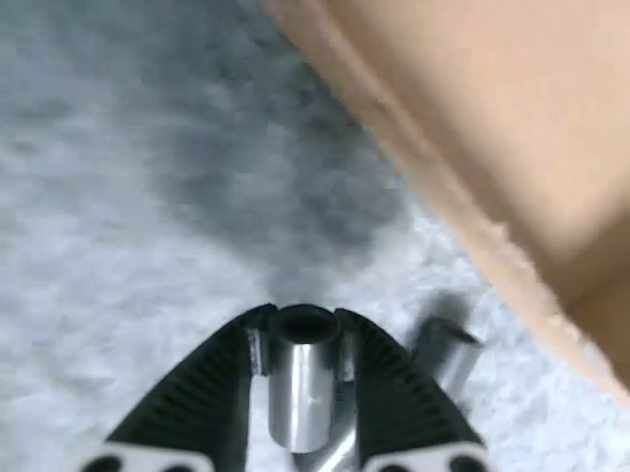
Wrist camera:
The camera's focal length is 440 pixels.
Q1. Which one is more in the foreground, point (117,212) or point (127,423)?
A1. Point (127,423).

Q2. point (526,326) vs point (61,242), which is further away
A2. Point (526,326).

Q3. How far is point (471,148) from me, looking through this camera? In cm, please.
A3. 14 centimetres.

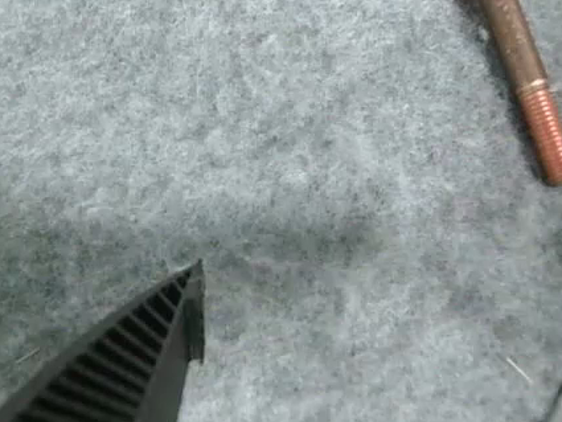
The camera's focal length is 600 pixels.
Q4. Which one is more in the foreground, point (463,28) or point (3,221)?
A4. Point (3,221).

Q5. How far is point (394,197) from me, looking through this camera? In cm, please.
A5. 17 centimetres.

